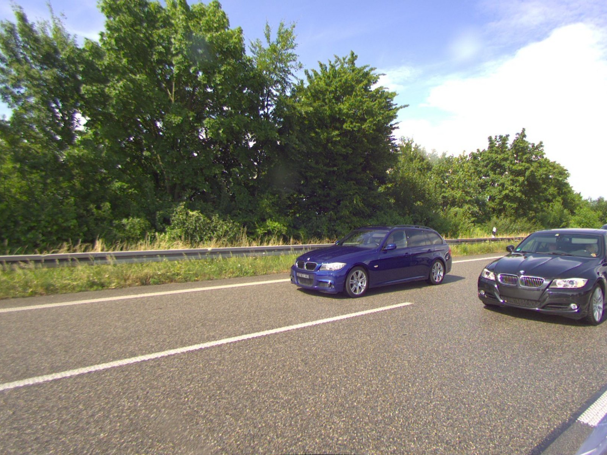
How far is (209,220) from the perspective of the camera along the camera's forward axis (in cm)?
1402

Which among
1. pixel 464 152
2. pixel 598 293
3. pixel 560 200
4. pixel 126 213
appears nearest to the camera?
pixel 598 293

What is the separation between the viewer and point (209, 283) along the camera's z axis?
944 cm

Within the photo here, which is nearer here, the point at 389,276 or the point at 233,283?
the point at 389,276

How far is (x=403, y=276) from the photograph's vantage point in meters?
8.34

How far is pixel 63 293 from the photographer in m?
8.05

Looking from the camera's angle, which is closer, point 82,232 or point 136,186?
point 82,232

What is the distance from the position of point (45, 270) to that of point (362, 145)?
13.7m

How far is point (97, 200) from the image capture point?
1267 cm

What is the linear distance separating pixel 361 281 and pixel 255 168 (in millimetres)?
10132

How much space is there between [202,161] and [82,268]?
649 centimetres

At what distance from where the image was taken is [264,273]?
1109cm

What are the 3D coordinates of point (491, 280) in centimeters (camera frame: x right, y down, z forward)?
(324, 87, 637)

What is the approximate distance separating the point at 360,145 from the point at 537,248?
1129cm

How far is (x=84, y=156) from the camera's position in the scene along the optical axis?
11.6 m

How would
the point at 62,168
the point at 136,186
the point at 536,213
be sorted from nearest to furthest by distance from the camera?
the point at 62,168
the point at 136,186
the point at 536,213

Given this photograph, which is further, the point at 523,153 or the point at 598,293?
the point at 523,153

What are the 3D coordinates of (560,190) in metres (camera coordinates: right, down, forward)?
(32.72, -4.49, 46.53)

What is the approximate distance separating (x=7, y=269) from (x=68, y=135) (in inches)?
236

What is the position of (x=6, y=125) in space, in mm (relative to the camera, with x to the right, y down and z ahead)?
(-9830, -3263, 12875)

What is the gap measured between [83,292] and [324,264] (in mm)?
5103

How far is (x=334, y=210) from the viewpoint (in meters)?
18.3

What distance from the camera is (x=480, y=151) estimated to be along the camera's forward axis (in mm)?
34450
